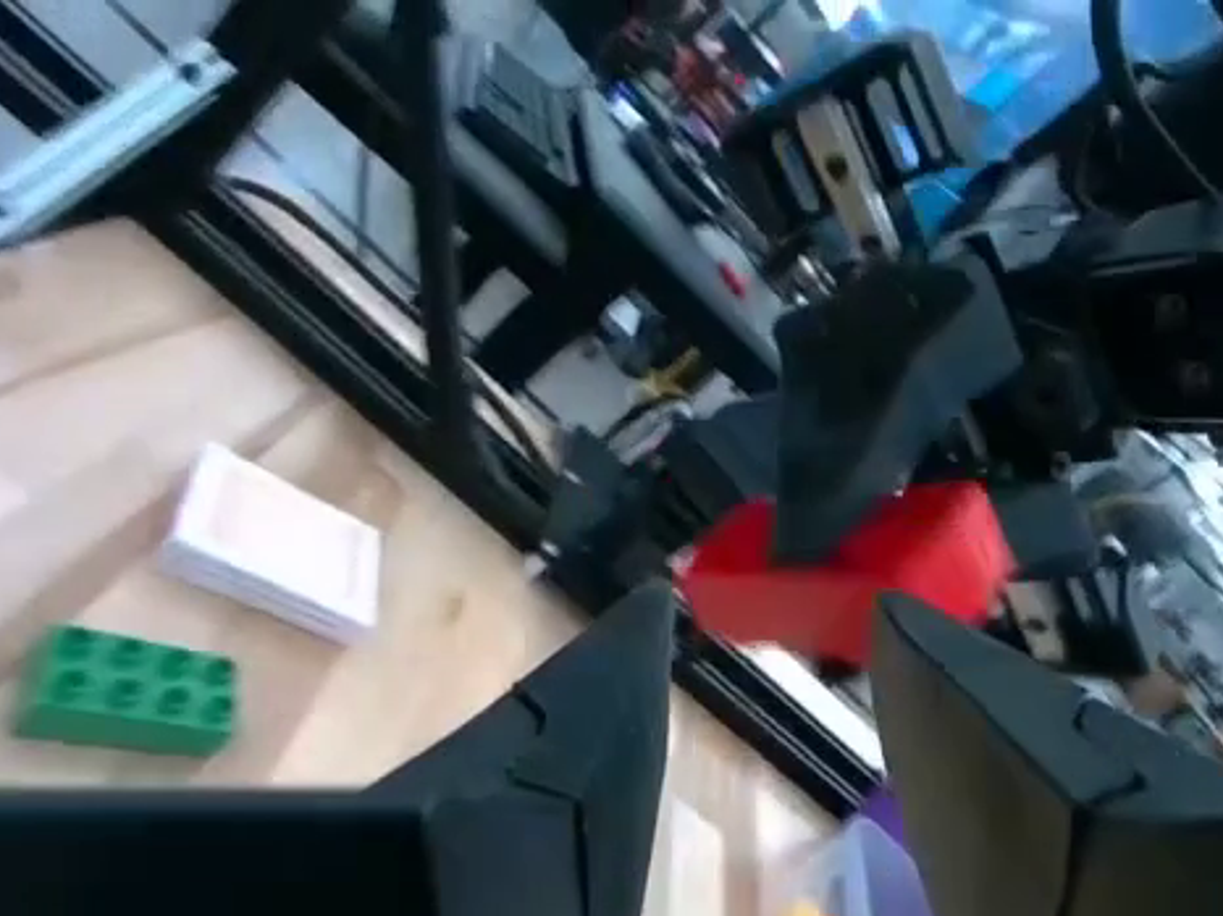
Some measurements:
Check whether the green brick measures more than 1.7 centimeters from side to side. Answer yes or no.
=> yes
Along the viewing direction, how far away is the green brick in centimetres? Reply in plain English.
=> Around 27.8 centimeters.
